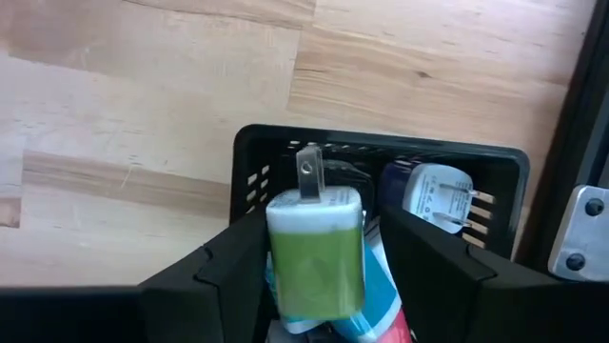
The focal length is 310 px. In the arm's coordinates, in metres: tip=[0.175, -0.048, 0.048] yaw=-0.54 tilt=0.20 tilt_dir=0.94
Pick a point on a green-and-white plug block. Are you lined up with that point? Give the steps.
Green-and-white plug block: at (314, 250)
Where the gripper would land: (332, 222)
Offset right in the picture ≈ -0.007 m
Offset up in the picture ≈ -0.002 m
Picture right, in the arm's axes = (cos(yaw), sin(yaw)) = (cos(-0.54), sin(-0.54)) = (0.858, -0.514)
Picture up, in the arm's axes = (-sin(yaw), cos(yaw)) = (0.514, 0.858)
Move = offset right × picture right + offset up × picture up = -0.007 × (0.858, -0.514) + (-0.002) × (0.514, 0.858) = (-0.007, 0.002) m
Target = tip + move = (0.175, -0.048) + (-0.007, 0.002) = (0.168, -0.046) m
Distance to move = √((-0.007)² + 0.002²) = 0.007 m
Lined up (within 0.02 m)? 0.007 < 0.02, so yes
